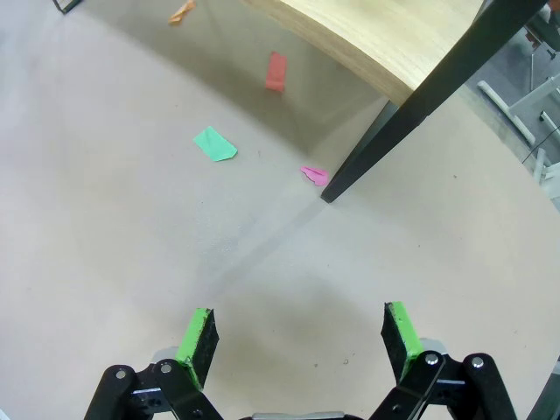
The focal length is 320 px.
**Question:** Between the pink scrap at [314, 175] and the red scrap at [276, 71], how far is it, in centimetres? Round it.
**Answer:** Roughly 11 centimetres in a straight line.

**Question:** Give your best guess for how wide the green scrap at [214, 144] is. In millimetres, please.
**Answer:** About 22 millimetres, judging by the image.

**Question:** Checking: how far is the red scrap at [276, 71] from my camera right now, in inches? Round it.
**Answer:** It's roughly 11 inches from the lens.

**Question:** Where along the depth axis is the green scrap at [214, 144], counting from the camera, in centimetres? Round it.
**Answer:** Its depth is about 27 centimetres.

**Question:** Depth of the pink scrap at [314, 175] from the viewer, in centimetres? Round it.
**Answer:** The depth is 27 centimetres.

